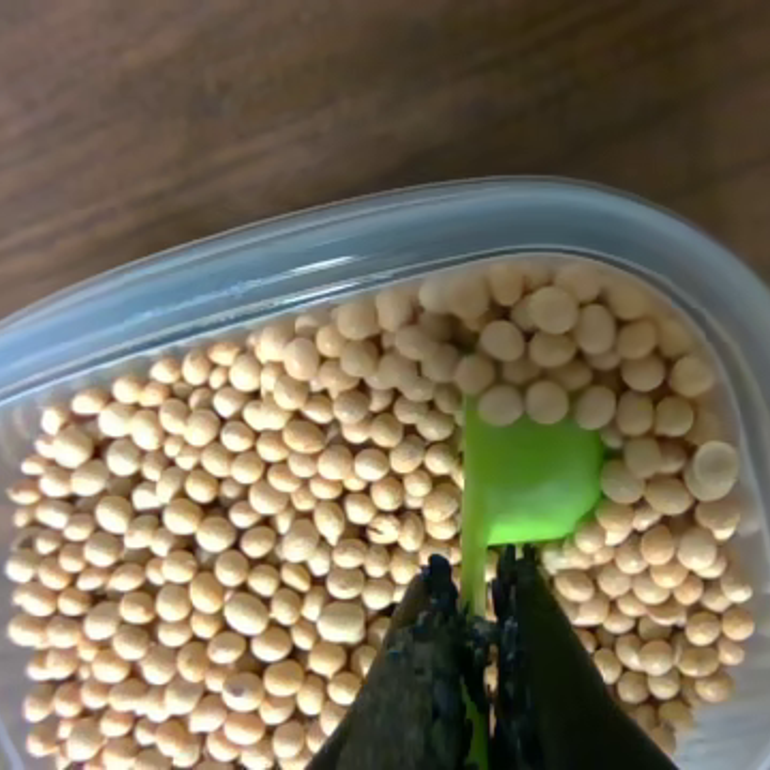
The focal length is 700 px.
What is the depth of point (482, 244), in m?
0.094
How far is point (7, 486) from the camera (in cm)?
13.4
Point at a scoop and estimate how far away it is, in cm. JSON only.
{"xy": [531, 495], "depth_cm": 11.3}
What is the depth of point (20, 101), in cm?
17.1
